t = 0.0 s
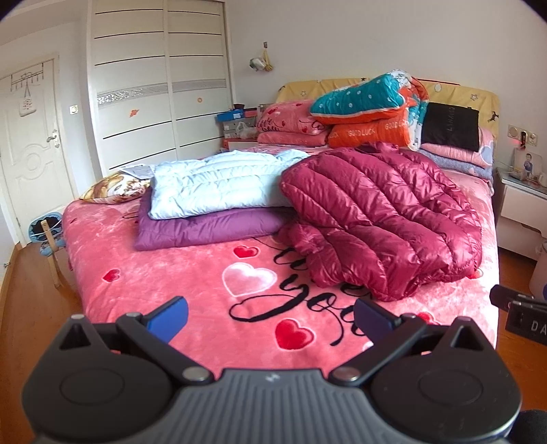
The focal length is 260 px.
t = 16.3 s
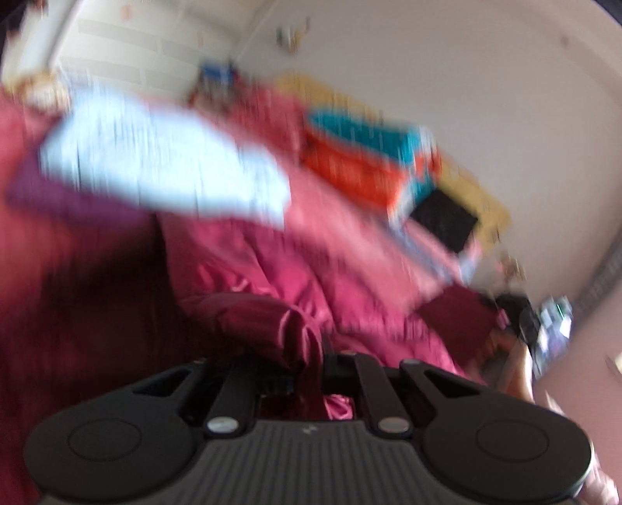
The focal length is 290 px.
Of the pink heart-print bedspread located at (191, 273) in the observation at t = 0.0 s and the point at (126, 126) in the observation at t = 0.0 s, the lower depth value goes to the pink heart-print bedspread located at (191, 273) in the observation at t = 0.0 s.
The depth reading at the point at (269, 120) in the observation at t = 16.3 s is 145 centimetres.
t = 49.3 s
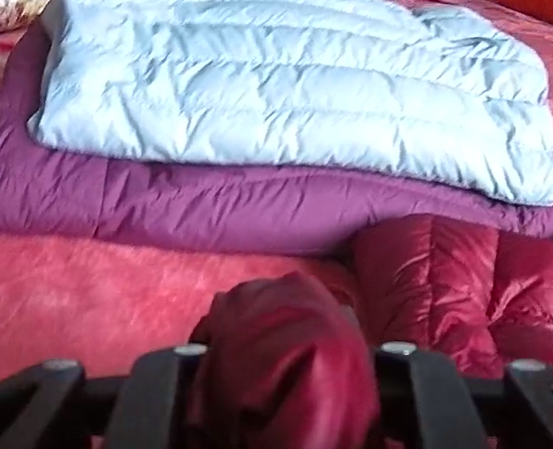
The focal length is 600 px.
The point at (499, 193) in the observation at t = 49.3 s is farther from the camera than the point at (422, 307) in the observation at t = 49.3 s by 11 centimetres.
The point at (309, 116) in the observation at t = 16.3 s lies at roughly 135 centimetres from the camera.
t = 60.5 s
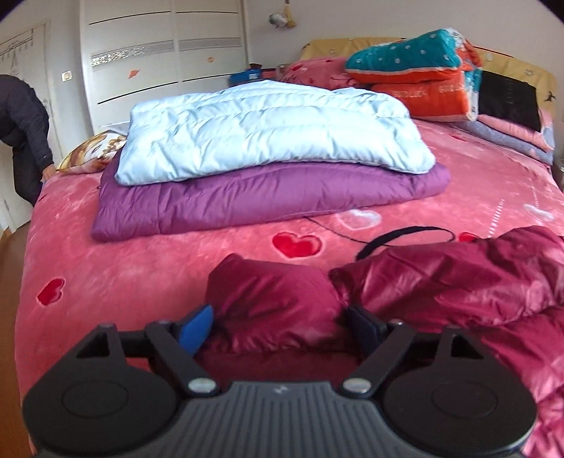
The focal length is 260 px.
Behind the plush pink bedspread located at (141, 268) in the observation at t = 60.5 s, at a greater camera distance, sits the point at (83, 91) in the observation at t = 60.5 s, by 107 centimetres.
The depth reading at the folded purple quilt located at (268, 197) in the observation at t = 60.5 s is 28 centimetres.
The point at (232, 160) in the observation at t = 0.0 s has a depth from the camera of 60 centimetres.
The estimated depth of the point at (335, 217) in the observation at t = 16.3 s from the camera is 104 centimetres.
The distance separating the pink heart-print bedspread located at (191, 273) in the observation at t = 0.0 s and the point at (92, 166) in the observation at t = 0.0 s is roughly 235 centimetres.
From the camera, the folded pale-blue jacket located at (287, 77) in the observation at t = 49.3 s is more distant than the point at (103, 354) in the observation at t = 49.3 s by 7 centimetres.
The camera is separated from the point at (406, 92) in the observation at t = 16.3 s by 157 centimetres.
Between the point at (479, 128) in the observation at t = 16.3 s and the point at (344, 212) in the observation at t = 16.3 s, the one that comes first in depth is the point at (344, 212) in the observation at t = 16.3 s.
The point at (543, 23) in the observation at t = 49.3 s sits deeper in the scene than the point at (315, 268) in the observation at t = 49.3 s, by 83 centimetres.
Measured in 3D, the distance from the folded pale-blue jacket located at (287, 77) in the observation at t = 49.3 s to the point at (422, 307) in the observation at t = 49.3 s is 18 centimetres.
